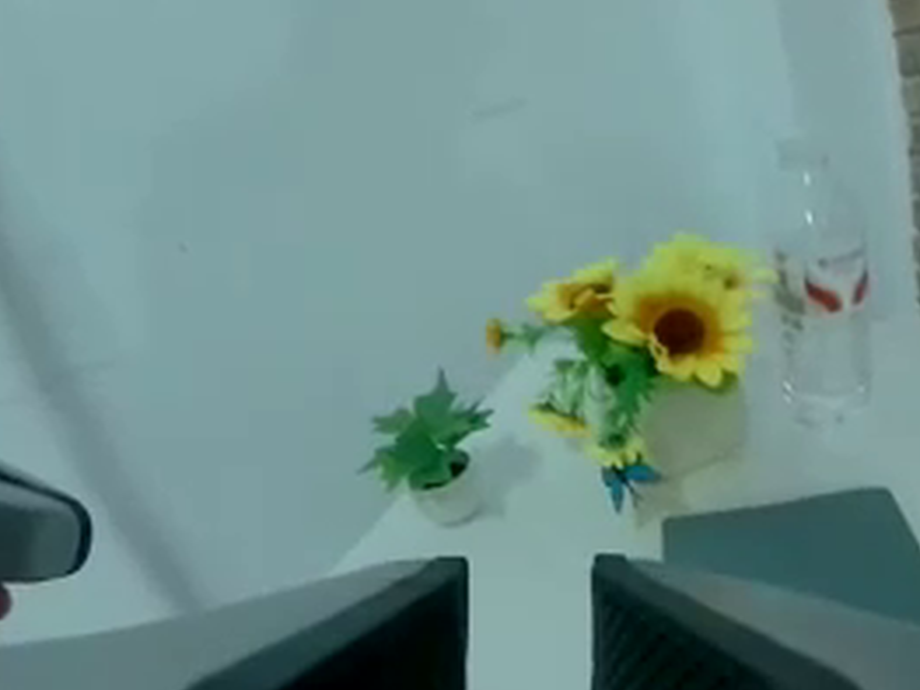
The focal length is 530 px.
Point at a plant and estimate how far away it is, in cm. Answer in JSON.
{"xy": [425, 439], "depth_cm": 39.4}
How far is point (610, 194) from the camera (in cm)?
76.7
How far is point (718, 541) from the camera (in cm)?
29.9
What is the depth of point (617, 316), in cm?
35.0
